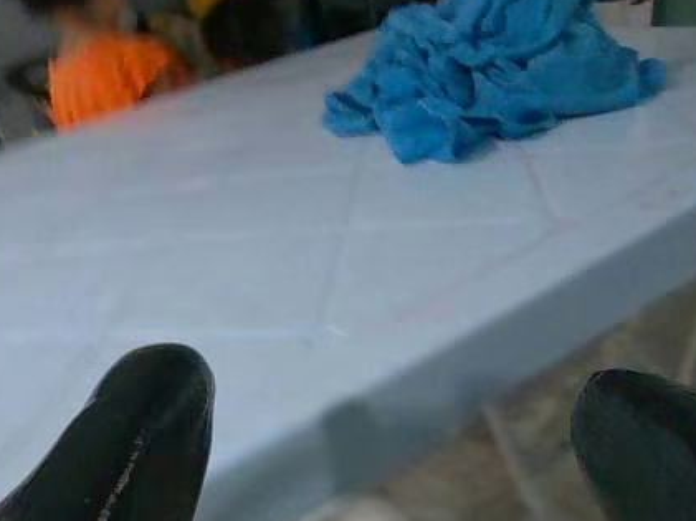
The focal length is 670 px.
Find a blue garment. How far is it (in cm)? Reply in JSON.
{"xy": [500, 53], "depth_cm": 48.2}
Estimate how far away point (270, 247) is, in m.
0.381
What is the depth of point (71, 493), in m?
0.065
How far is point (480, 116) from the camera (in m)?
0.459
